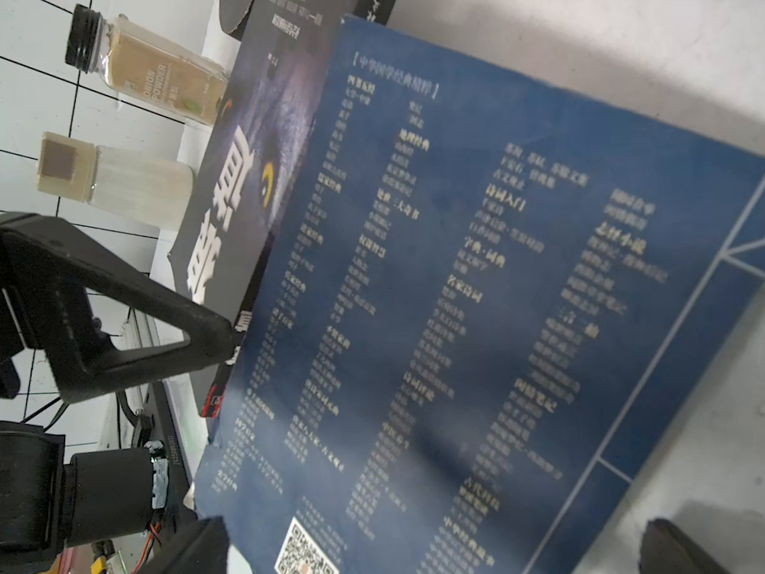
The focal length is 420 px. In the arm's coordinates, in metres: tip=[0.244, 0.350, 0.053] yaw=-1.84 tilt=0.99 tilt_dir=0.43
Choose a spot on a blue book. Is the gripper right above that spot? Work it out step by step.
Blue book: at (527, 250)
Where the gripper would land: (492, 524)
Error right in the image: about 0.020 m
Error up in the image: about 0.063 m
Image right, in the arm's axes = (cos(yaw), sin(yaw)) = (cos(-1.84), sin(-1.84)) = (-0.266, -0.964)
Image up, in the arm's axes = (-sin(yaw), cos(yaw)) = (0.964, -0.266)
Move = error right * image right + error up * image up = 0.020 * (-0.266, -0.964) + 0.063 * (0.964, -0.266) = (0.055, -0.036) m
New position = tip + move = (0.244, 0.350) + (0.055, -0.036) = (0.299, 0.314) m
Distance to move = sqrt(0.055^2 + (-0.036)^2) = 0.066 m
Lined up (within 0.02 m)? 0.066 >= 0.02, so no
